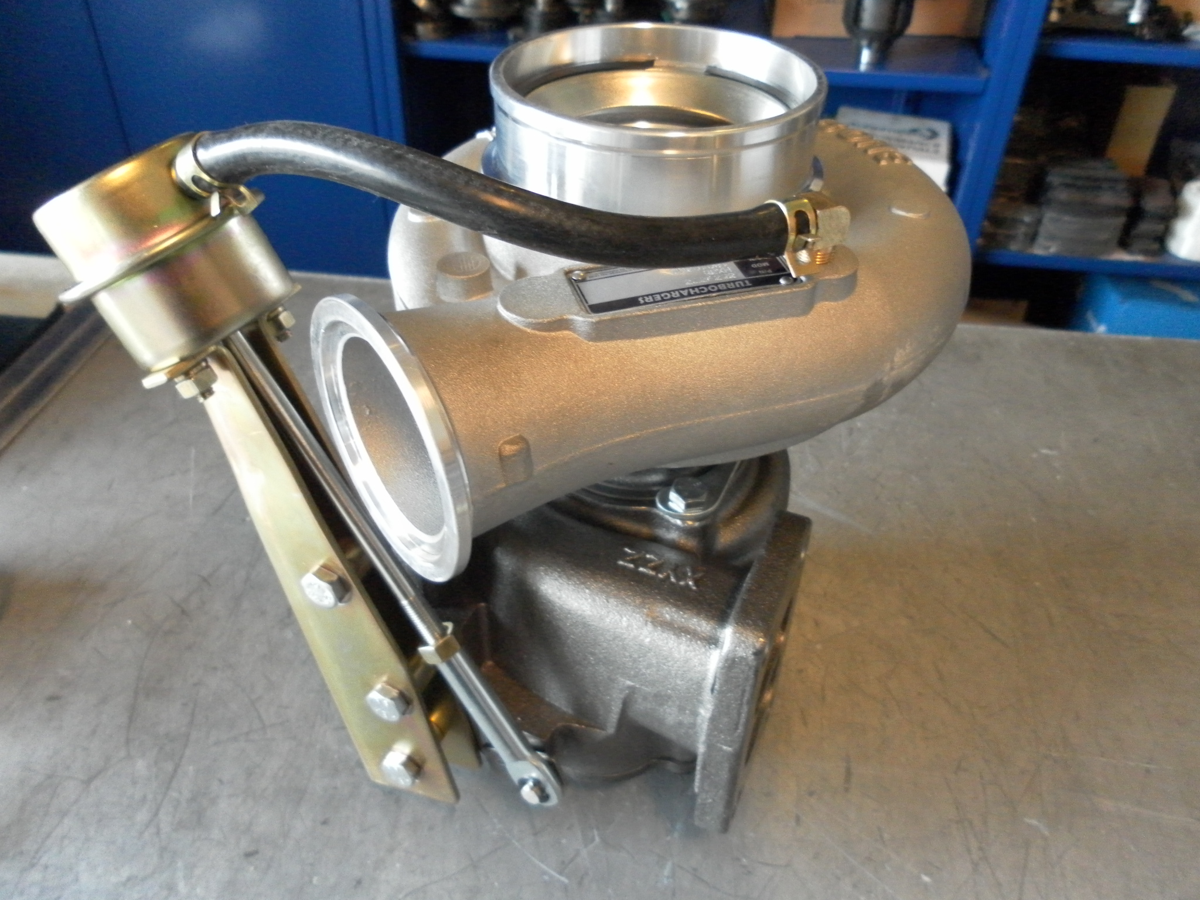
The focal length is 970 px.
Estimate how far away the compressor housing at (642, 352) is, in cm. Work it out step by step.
Edges: (334, 439), (949, 201)
Real size ≈ 22.0 cm
Size in the image = √((949 - 334)² + (439 - 201)²) = 659 px
Depth = focal length × real size / size in the image = 970 × 22.0 / 659 = 32.4 cm
